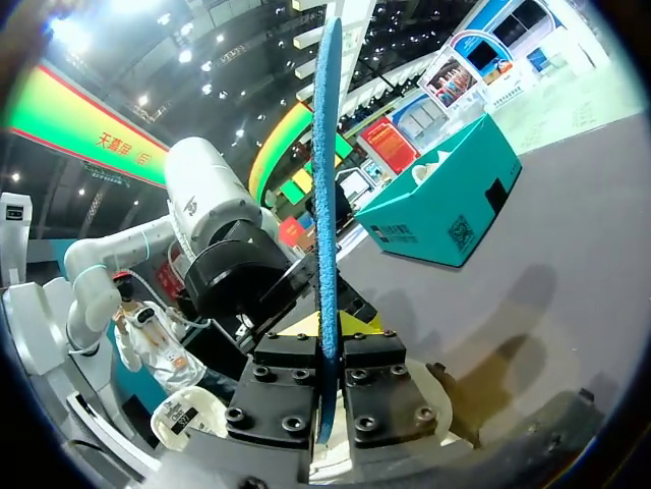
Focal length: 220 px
Farther one, the spot at (x=219, y=166) or the spot at (x=230, y=97)?
spot at (x=230, y=97)
Is the spot at (x=471, y=334) or the spot at (x=245, y=127) the nearer one?
spot at (x=471, y=334)
camera to the spot at (x=174, y=117) distance pls
Give it in m. Digits only.
4.26
From this vantage point, how far off is the spot at (x=302, y=131) (m)? Digits only.
7.22
